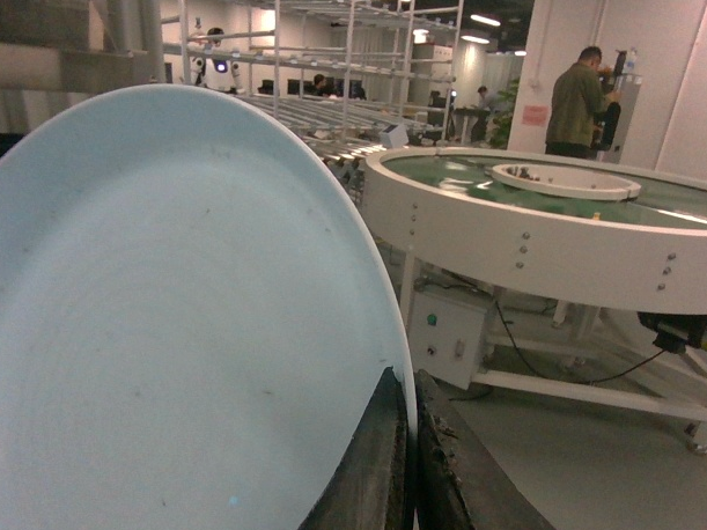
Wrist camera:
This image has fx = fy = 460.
**Question:** At what distance from the camera does the blue tray at (179, 338) appear?
**Answer:** 135 mm

**Question:** What is the depth value of the spot at pixel (49, 473)?
**Answer:** 139 mm

**Question:** Now find how far the blue tray at (179, 338) is from the spot at pixel (366, 347).
**Answer:** 61 mm

**Question:** Which sits closer to the camera, the spot at pixel (376, 291) or the spot at pixel (424, 362), in this frame?
**Answer:** the spot at pixel (376, 291)

**Question:** Can you tell if the spot at pixel (167, 87) is more than 300 mm away from the camera?
**Answer:** no

**Question:** Checking: how far is the spot at pixel (518, 216) from my camera right now?
**Answer:** 1290 mm

**Question:** Depth to the spot at pixel (134, 138), please.
**Answer:** 141 mm

**Question:** Can you tell if the spot at pixel (366, 347) is more than 70 mm away from the camera?
**Answer:** yes

